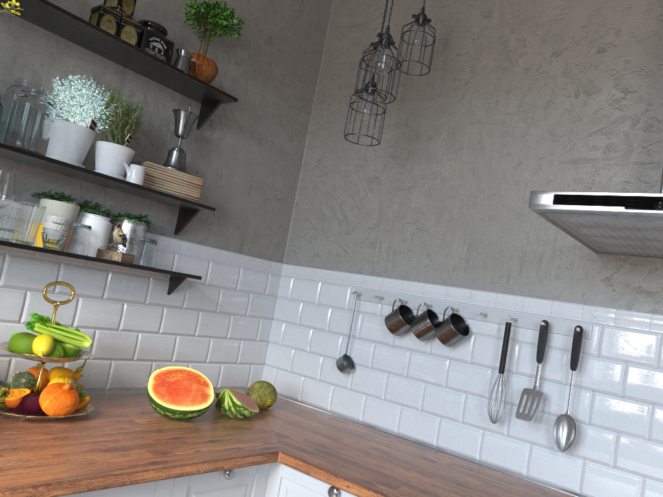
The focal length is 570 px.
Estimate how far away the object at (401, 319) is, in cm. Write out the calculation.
Opposite edges: (407, 306), (392, 333)
Real span ≈ 13.8 cm
Span in pixels = √((407 − 392)² + (333 − 306)²) = 31 px
Distance = focal length × real span / span in pixels = 570 × 13.8 / 31 = 253.7 cm
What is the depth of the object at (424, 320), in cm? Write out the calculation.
Opposite edges: (432, 310), (417, 337)
Real span ≈ 13.2 cm
Span in pixels = √((432 − 417)² + (337 − 310)²) = 31 px
Distance = focal length × real span / span in pixels = 570 × 13.2 / 31 = 242.7 cm
